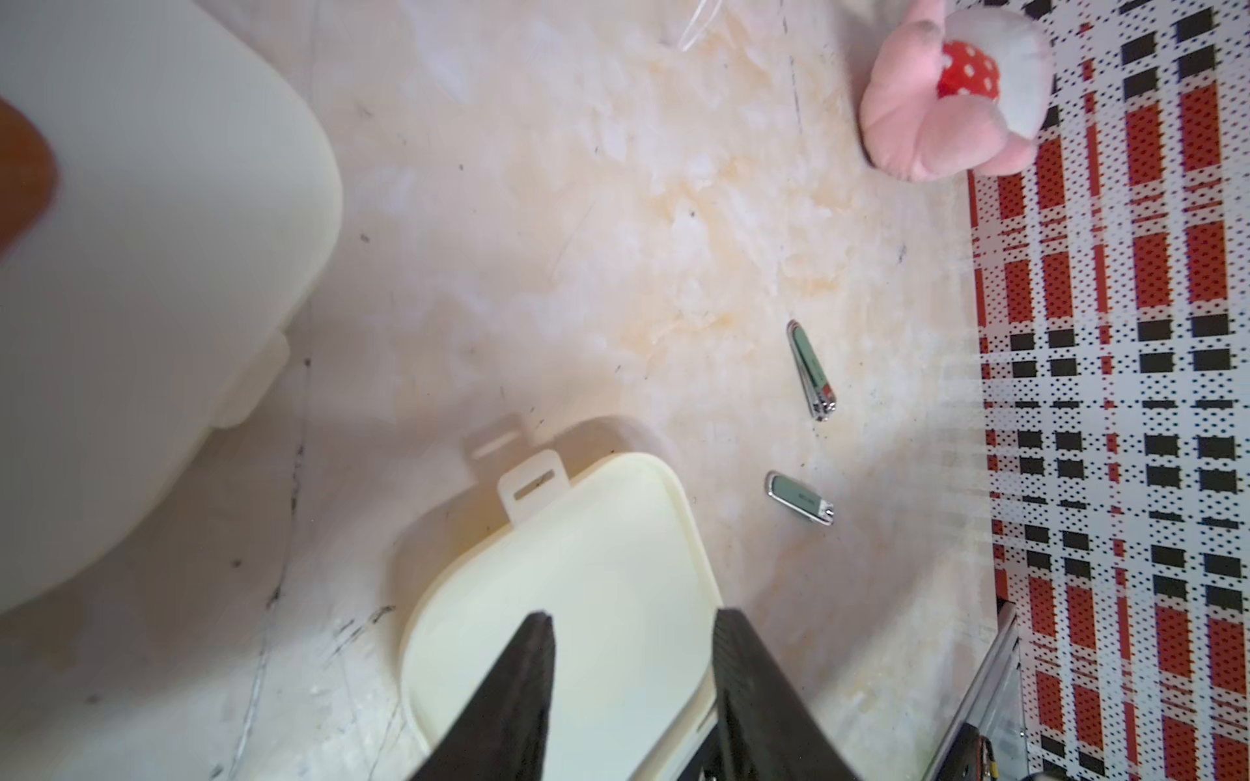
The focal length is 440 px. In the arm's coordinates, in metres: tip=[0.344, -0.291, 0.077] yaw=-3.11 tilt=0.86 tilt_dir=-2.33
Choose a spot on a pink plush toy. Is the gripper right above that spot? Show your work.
Pink plush toy: at (947, 101)
Going straight down, the gripper lands at: (513, 570)
Offset right in the picture ≈ 0.236 m
Offset up in the picture ≈ 0.221 m
Picture right, in the arm's axes = (cos(yaw), sin(yaw)) = (cos(-3.11), sin(-3.11)) = (-1.000, -0.032)
Picture up, in the arm's axes = (-sin(yaw), cos(yaw)) = (0.032, -1.000)
Move = offset right · picture right + offset up · picture up = 0.236 · (-1.000, -0.032) + 0.221 · (0.032, -1.000) = (-0.229, -0.229) m
Target = tip + move = (0.344, -0.291) + (-0.229, -0.229) = (0.115, -0.520) m
Distance to move = √((-0.229)² + (-0.229)²) = 0.324 m
Lined up (within 0.02 m)? 0.324 ≥ 0.02, so no
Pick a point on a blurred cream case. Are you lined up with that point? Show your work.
Blurred cream case: at (137, 269)
Going straight down, the gripper lands at: (513, 570)
Offset right in the picture ≈ -0.081 m
Offset up in the picture ≈ 0.067 m
Picture right, in the arm's axes = (cos(yaw), sin(yaw)) = (cos(-3.11), sin(-3.11)) = (-1.000, -0.032)
Picture up, in the arm's axes = (-sin(yaw), cos(yaw)) = (0.032, -1.000)
Move = offset right · picture right + offset up · picture up = -0.081 · (-1.000, -0.032) + 0.067 · (0.032, -1.000) = (0.083, -0.064) m
Target = tip + move = (0.344, -0.291) + (0.083, -0.064) = (0.427, -0.355) m
Distance to move = √(0.083² + (-0.064)²) = 0.105 m
Lined up (within 0.02 m)? 0.105 ≥ 0.02, so no
